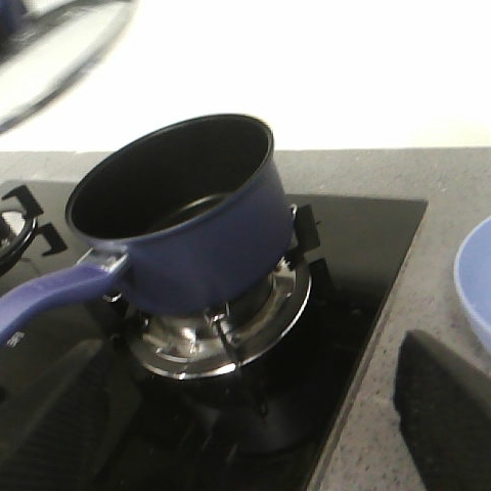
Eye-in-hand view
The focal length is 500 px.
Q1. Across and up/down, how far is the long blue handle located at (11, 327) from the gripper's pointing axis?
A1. Left 0.126 meters, down 0.067 meters.

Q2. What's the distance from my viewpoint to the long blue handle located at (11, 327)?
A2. About 0.264 meters.

